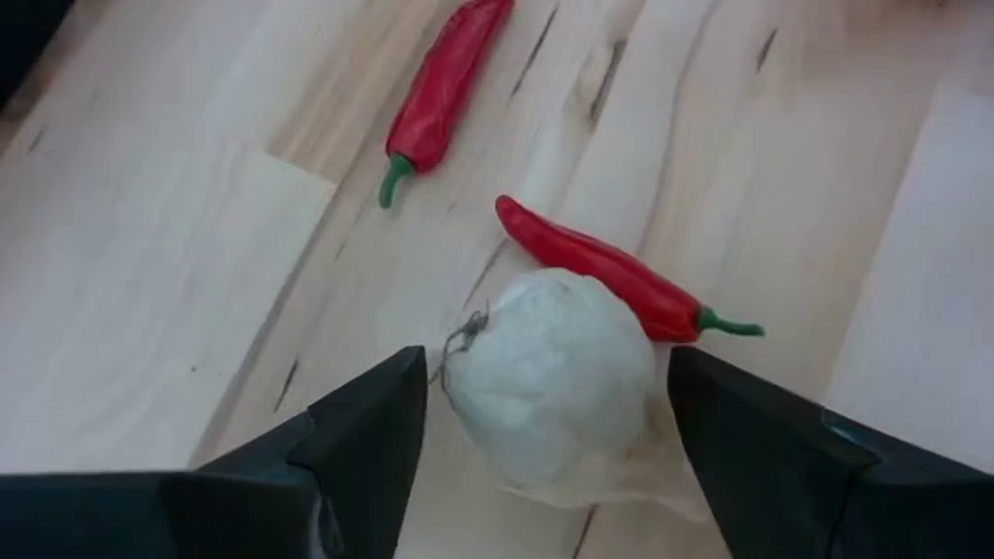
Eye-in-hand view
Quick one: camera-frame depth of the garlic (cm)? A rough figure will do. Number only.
9
